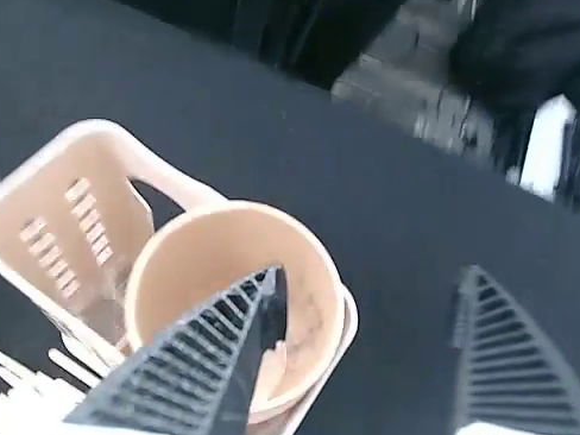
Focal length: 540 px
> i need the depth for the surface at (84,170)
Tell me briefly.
The surface at (84,170) sits about 10.8 inches away.
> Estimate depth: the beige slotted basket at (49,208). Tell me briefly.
10.7 inches.
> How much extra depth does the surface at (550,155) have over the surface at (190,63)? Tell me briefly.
21.9 inches more distance.
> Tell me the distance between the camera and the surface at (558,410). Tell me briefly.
Around 3.2 inches.
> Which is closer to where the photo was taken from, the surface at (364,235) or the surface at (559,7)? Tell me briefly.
Should be the surface at (364,235).
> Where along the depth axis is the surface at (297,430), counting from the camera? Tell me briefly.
13.4 inches, roughly.
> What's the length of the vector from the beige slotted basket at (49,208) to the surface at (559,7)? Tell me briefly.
Straight line: 40.5 inches.
